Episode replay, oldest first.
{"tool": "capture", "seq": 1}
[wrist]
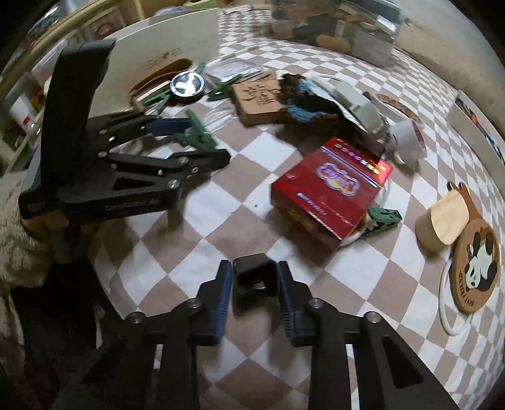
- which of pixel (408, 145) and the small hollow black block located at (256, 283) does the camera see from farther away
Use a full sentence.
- Between the small hollow black block located at (256, 283) and pixel (408, 145), the one that lies farther from the camera is pixel (408, 145).
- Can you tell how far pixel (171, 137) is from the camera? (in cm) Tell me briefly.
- Pixel (171, 137) appears at a camera distance of 18.2 cm.
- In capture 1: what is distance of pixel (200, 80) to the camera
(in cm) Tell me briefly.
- In camera coordinates, pixel (200, 80) has a depth of 20.8 cm.
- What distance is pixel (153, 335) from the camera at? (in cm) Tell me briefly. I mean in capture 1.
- Measured from the camera, pixel (153, 335) is 6.2 cm away.
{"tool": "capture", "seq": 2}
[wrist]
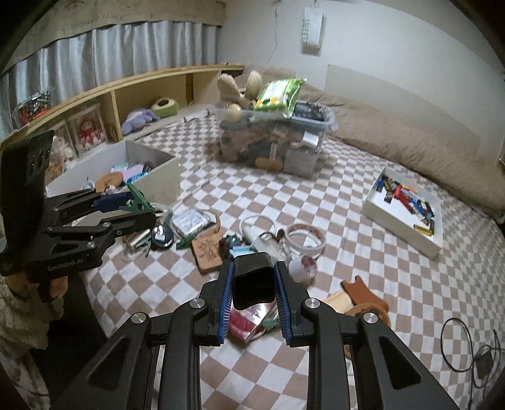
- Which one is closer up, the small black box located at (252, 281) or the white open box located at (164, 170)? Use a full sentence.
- Comparing how far the small black box located at (252, 281) and the white open box located at (164, 170) are from the camera, the nearer is the small black box.
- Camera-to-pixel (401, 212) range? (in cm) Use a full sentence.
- The estimated depth of pixel (401, 212) from the camera is 48.5 cm.
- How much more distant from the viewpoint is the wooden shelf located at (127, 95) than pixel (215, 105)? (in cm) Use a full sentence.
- From the camera, the wooden shelf located at (127, 95) is more distant than pixel (215, 105) by 18.5 cm.
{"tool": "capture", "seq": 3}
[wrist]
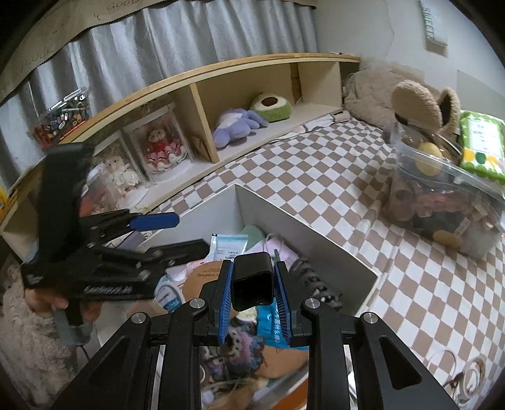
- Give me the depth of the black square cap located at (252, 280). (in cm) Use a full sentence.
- Along the camera's viewing axis, the black square cap located at (252, 280) is 11.0 cm out.
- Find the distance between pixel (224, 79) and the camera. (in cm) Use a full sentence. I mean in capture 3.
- Seen from the camera, pixel (224, 79) lies at a depth of 63.9 cm.
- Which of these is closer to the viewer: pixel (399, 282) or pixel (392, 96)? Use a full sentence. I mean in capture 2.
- Looking at pixel (399, 282) and pixel (392, 96), the camera sits closer to pixel (399, 282).
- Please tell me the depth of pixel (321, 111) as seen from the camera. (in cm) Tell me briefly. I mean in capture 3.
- The depth at pixel (321, 111) is 75.9 cm.
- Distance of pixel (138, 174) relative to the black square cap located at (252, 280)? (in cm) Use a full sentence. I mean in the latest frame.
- From the black square cap located at (252, 280) to pixel (138, 174) it is 55.1 cm.
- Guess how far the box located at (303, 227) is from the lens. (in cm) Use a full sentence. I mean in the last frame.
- The box located at (303, 227) is at a depth of 24.7 cm.
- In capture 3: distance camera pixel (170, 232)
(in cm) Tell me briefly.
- Looking through the camera, pixel (170, 232) is about 27.6 cm away.
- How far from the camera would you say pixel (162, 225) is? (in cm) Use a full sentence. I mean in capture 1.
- From the look of it, pixel (162, 225) is 13.9 cm from the camera.
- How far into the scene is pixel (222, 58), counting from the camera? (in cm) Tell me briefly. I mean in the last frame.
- The depth at pixel (222, 58) is 63.7 cm.
